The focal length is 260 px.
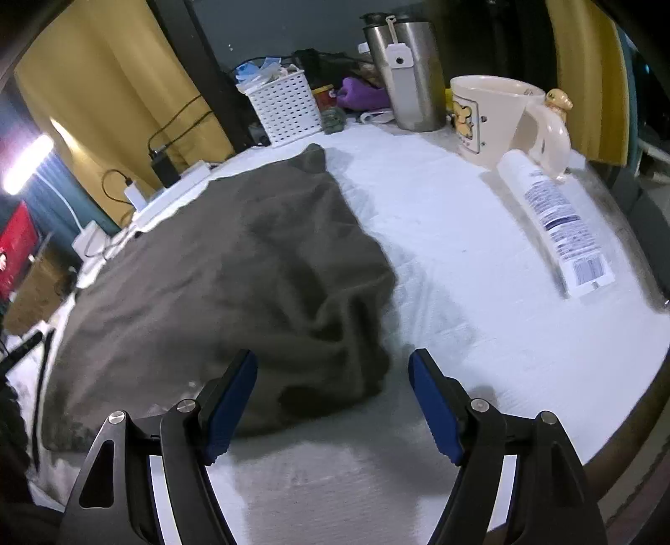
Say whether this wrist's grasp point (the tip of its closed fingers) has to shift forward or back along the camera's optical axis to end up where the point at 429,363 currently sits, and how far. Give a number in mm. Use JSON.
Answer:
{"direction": "back", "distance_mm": 34}

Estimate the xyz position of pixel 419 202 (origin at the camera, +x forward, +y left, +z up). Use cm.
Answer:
(19.1, -6.9, 6.8)

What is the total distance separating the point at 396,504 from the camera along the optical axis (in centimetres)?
8.1

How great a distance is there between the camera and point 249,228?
0.674 feet

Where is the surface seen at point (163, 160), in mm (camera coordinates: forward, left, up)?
(363, 318, 237)

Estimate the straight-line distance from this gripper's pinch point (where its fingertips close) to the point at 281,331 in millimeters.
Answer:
33

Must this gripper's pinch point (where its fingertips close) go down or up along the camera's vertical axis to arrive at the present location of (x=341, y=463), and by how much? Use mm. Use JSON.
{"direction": "down", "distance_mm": 46}

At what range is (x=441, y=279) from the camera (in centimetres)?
14.4

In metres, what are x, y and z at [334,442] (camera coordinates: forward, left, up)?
(0.108, -0.001, -0.075)

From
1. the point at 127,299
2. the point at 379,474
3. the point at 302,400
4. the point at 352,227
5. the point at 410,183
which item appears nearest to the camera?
the point at 379,474

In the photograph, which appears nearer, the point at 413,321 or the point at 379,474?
the point at 379,474

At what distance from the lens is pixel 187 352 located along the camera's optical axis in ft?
0.53

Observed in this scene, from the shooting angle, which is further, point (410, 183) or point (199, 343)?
point (410, 183)

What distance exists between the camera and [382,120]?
1.029 ft

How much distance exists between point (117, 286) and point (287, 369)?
1.054 feet

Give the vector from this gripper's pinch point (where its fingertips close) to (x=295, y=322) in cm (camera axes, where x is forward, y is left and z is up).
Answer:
(1.2, 2.2, 1.7)

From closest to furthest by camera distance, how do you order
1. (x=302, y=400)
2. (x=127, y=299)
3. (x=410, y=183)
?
(x=302, y=400) < (x=410, y=183) < (x=127, y=299)

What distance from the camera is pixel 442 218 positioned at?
0.566 feet

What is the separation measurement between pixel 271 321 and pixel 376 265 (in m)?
0.07

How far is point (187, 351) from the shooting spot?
6.33 inches

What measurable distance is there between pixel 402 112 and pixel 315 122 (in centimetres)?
16.4

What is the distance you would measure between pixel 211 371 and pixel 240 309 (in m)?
0.04

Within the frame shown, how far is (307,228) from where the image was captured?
0.20 metres

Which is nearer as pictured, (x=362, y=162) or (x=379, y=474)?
(x=379, y=474)

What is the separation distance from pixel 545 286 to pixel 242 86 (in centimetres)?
45.7

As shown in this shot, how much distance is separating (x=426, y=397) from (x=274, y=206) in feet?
0.64

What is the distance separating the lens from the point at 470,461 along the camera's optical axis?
0.153ft
